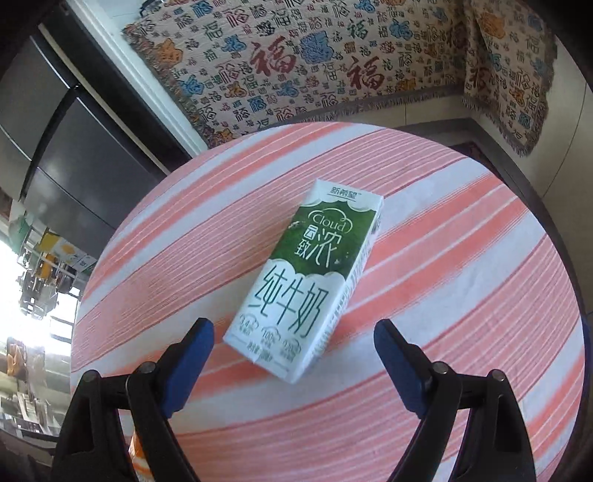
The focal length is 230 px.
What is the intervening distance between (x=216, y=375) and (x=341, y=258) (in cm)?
12.3

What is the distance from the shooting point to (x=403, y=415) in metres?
0.100

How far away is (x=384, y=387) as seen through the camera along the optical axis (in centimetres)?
11.2

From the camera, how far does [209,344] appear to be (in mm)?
107

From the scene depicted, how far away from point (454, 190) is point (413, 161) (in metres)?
0.047

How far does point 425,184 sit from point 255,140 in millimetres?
211

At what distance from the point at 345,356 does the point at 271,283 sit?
6.4 cm

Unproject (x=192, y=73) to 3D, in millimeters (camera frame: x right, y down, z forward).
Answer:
(-274, -498, 426)

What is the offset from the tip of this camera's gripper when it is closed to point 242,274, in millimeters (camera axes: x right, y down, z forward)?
(-41, -22, 50)

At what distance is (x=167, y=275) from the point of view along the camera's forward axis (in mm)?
208

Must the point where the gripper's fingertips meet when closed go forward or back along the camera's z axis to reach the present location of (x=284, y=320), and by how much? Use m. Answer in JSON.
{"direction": "back", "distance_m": 0.019}

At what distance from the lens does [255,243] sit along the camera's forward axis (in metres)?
0.189

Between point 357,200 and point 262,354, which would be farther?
point 357,200

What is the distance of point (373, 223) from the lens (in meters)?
0.121

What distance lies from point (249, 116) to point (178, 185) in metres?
0.456

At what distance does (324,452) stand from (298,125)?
0.323 meters

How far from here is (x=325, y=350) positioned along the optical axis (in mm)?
134

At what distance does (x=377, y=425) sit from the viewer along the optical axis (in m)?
0.102

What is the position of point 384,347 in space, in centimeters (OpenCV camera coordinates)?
(4.4, 4.4, 9.8)

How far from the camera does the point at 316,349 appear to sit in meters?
0.105

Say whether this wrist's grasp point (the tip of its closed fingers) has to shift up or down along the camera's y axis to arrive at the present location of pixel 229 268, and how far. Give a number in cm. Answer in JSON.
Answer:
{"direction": "up", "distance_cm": 2.6}

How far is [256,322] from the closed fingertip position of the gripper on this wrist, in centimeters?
2.5

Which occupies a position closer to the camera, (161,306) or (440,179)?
(440,179)

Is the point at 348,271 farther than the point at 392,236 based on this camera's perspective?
No

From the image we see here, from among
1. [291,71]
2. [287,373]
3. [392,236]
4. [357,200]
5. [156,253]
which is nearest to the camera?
[287,373]

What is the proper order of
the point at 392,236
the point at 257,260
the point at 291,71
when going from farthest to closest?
the point at 291,71 → the point at 257,260 → the point at 392,236

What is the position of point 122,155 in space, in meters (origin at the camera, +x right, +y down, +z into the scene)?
(-0.571, -0.337, 0.550)
